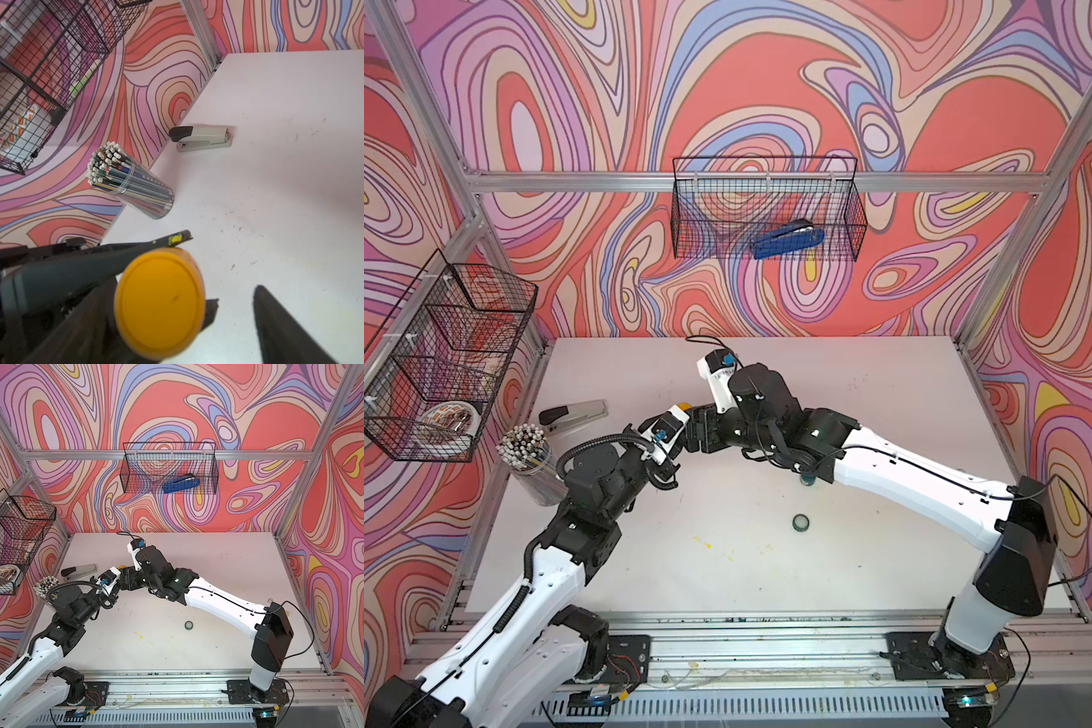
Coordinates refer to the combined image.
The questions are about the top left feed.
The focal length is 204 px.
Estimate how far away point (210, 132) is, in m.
0.462
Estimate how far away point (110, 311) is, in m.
0.100
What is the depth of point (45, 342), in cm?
6.6
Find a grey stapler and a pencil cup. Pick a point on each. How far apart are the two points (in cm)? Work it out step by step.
Grey stapler: pixel (200, 137), depth ≈ 47.2 cm
Pencil cup: pixel (130, 186), depth ≈ 38.9 cm
Offset in the image plane ≈ 17.5 cm
Depth offset = 47.2 − 38.9 = 8.3 cm
Straight-line distance = √(offset in the image plane² + depth offset²) = √(17.5² + 8.3²) = 19.4 cm
